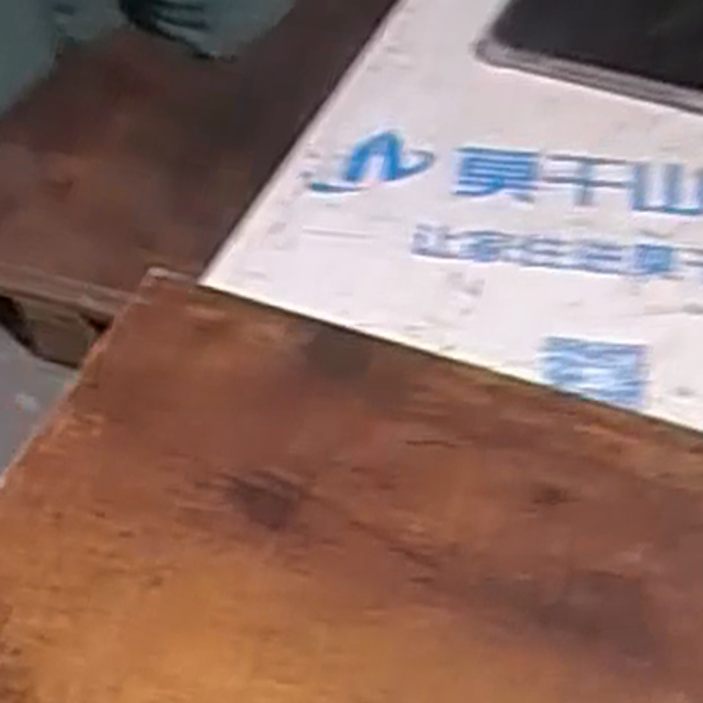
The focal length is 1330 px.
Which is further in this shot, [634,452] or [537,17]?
[537,17]

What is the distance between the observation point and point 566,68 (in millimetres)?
531

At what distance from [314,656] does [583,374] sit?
13.5 centimetres

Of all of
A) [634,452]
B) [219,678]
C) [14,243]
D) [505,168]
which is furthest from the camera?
[14,243]

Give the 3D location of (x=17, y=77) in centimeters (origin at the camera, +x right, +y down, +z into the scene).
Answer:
(-36.9, -30.3, 151.0)

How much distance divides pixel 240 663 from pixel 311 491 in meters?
0.061

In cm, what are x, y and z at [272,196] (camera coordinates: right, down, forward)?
(-2.9, -5.7, 49.7)

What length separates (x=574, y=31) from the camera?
549mm

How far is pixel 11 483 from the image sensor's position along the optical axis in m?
0.424

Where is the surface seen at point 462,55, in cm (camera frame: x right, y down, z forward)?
(4.5, -12.0, 54.4)

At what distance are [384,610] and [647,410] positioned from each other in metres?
0.113

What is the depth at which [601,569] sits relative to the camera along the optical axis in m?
0.391

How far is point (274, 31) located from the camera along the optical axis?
5.052 ft

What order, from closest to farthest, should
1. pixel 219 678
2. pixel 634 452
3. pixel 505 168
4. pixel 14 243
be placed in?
pixel 219 678 < pixel 634 452 < pixel 505 168 < pixel 14 243

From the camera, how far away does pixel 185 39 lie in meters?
1.534

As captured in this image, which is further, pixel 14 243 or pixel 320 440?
pixel 14 243

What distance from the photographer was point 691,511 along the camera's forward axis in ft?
1.307

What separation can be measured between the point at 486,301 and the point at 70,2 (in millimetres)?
1171

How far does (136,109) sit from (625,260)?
1.129 meters

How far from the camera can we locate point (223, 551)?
0.403 meters

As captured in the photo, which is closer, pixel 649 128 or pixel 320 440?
pixel 320 440

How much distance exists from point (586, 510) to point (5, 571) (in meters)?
0.176

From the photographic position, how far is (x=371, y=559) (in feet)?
1.305
